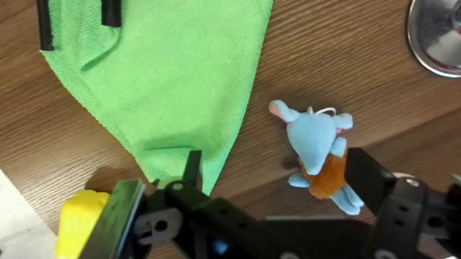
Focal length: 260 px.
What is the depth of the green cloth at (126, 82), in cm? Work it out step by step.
Actual size ≈ 15.5 cm
Opposite edges: (56, 74), (248, 98)
Size in the image = √((248 - 56)² + (98 - 74)²) = 193 px
Distance from the camera = focal length × actual size / size in the image = 260 × 15.5 / 193 = 20.9 cm
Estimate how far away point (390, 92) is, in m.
0.221
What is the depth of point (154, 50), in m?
0.207
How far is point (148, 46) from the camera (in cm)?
20.6
